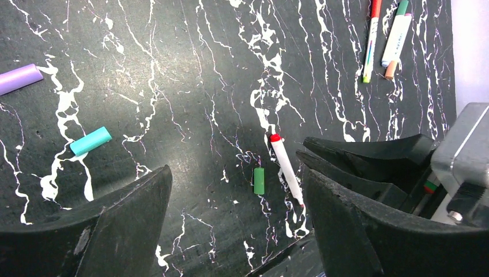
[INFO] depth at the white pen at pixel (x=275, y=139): 11.9 inches.
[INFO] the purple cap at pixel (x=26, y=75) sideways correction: 6.2 inches to the left.
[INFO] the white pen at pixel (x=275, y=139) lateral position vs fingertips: 1.8 inches to the right.
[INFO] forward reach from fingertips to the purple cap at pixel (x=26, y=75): 2.8 inches.
